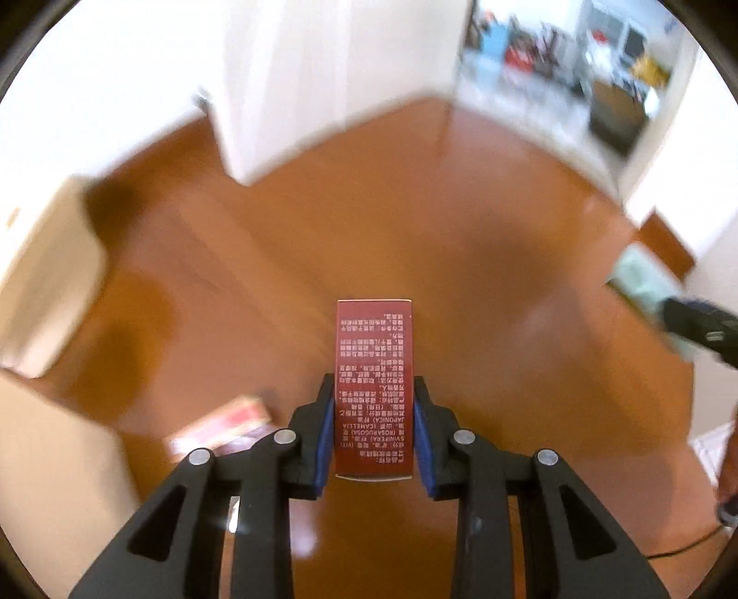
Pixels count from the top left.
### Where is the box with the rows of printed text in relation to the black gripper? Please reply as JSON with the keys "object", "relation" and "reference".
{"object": "box with printed text", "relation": "held between the fingers of", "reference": "black gripper"}

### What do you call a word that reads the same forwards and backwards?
A word that reads the same in both directions is called a palindrome.

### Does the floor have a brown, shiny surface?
Yes, the floor is brown and shiny.

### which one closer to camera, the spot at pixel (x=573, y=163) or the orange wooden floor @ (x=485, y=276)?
orange wooden floor @ (x=485, y=276)

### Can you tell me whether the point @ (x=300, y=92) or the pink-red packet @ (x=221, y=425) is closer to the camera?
pink-red packet

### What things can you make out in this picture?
A black gripper, a red printed box, a brown floor, a blurry pinkish packet, pale walls and a cluttered area beyond an opening.

